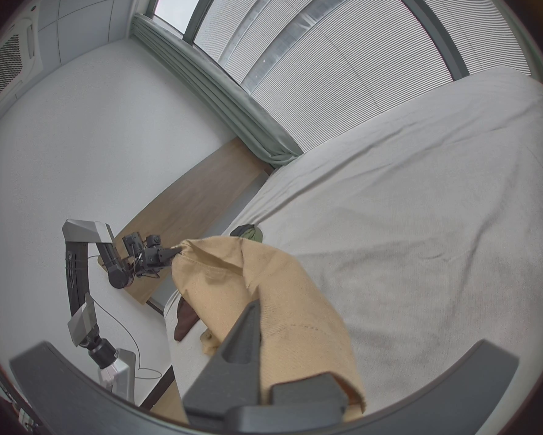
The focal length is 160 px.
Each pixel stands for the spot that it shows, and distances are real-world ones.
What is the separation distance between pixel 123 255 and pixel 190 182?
0.643 metres

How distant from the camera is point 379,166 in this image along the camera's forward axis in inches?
15.63

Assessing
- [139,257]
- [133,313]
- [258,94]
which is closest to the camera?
[139,257]

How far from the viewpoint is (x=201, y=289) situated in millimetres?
239

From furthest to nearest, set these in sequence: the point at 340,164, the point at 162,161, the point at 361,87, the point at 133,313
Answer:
the point at 162,161
the point at 361,87
the point at 133,313
the point at 340,164

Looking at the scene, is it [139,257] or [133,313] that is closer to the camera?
[139,257]

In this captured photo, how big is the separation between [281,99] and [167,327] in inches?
63.67

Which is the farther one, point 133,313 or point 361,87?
point 361,87

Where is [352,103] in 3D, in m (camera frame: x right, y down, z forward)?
(0.557, -0.759, 0.867)

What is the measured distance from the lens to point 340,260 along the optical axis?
28.1 centimetres

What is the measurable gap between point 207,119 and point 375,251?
1.563m

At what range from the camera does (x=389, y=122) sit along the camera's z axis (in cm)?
56.6

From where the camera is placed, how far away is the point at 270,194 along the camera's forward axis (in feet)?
3.152

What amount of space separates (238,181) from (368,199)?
1059mm

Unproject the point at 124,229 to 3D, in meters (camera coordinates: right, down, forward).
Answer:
(-0.876, 0.069, 0.726)

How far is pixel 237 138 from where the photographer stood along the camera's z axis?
1330mm

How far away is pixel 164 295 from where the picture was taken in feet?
2.608

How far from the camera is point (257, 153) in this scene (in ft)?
4.349

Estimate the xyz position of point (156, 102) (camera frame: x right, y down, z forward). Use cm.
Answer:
(-96.7, -98.5, 97.0)

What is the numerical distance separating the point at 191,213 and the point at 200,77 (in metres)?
1.167

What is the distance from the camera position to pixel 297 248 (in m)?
0.402

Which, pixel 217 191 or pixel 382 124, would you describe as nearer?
pixel 382 124

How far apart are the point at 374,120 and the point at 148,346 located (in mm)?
1913
